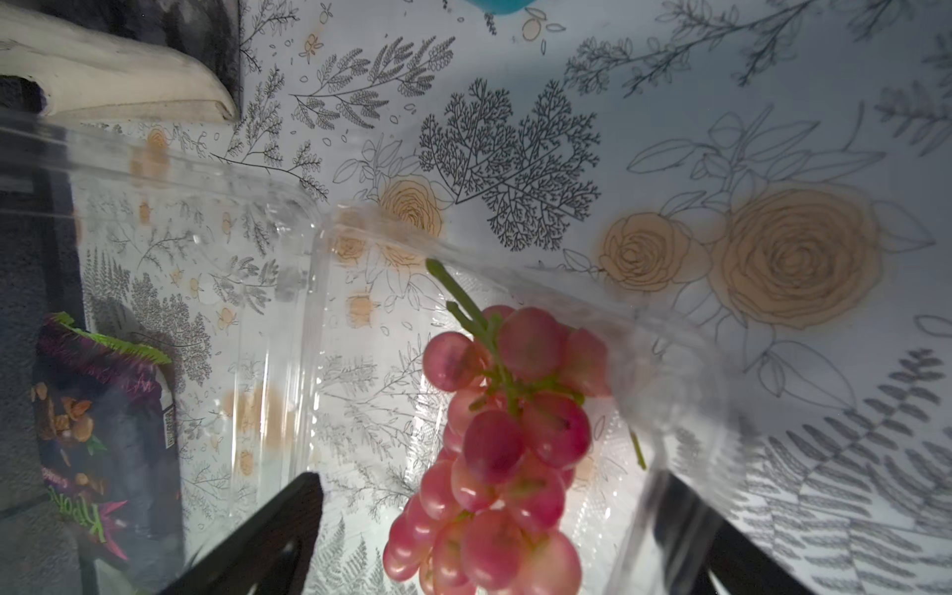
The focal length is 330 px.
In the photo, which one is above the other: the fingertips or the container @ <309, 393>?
the container @ <309, 393>
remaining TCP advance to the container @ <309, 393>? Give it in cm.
10.1 centimeters
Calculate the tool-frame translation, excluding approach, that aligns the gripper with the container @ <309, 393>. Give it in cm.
left: 11.0 centimeters, down: 5.6 centimeters
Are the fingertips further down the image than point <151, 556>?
no
